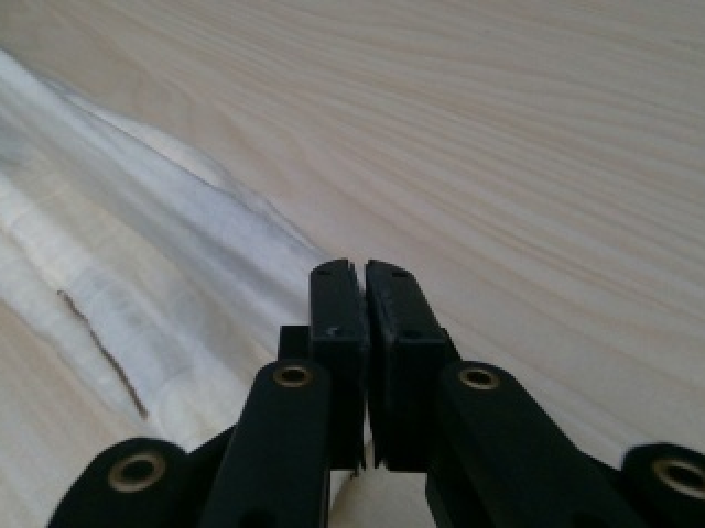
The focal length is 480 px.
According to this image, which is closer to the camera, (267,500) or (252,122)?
(267,500)

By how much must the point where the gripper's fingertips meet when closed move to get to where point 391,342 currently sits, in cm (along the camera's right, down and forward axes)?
(0.7, 0.6, -3.8)

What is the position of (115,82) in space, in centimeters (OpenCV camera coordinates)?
(-12.4, -9.5, 24.0)

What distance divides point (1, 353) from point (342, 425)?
139mm

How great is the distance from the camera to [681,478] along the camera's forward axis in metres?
0.058

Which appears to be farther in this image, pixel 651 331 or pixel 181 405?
pixel 651 331

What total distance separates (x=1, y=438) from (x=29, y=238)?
0.250ft

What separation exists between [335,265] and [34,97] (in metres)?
0.201

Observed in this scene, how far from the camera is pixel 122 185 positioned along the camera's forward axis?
0.613 feet

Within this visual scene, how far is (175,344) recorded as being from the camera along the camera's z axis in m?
0.145

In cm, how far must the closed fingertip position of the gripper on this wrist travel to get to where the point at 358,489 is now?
5.7

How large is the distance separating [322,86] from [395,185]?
0.074 m

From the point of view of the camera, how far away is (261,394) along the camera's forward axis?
0.213 feet

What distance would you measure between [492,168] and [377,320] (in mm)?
135

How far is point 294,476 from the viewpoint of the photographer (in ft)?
0.170

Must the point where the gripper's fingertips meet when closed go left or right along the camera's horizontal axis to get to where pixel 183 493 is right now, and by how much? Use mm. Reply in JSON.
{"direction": "left", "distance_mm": 18}

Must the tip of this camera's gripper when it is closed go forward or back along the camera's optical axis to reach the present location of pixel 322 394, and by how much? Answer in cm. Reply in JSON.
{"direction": "back", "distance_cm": 4.7}

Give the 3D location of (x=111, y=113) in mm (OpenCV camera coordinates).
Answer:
(-118, -74, 224)

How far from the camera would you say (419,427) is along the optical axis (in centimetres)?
7.6

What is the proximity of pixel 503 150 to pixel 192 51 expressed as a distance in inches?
6.80

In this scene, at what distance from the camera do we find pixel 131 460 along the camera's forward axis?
0.055m

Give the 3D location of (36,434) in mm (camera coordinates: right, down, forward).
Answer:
(-96, 52, 136)

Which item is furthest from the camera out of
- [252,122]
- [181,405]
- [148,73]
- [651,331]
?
[148,73]

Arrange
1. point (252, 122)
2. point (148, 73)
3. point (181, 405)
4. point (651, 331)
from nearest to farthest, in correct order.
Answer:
point (181, 405) → point (651, 331) → point (252, 122) → point (148, 73)

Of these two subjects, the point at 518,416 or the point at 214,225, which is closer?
the point at 518,416

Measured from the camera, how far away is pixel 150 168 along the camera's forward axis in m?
0.187

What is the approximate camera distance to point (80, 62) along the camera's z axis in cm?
25.2
